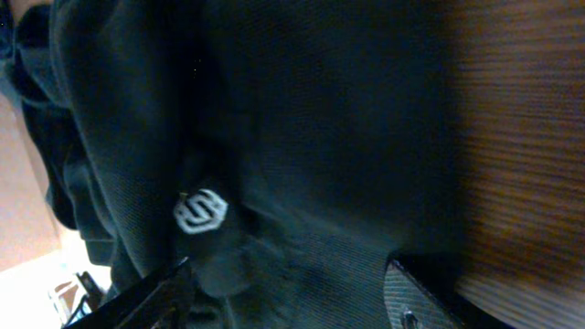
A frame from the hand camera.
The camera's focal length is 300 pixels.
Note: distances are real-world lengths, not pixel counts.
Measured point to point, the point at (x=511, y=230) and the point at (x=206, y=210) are 3.6 inches apart.
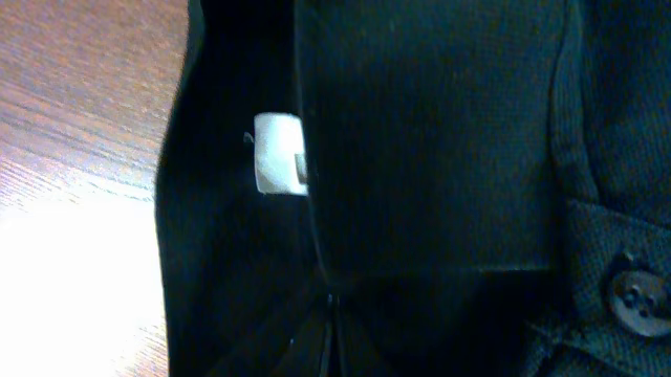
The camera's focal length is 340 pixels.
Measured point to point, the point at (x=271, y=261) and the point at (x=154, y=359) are 3.8 inches apart.
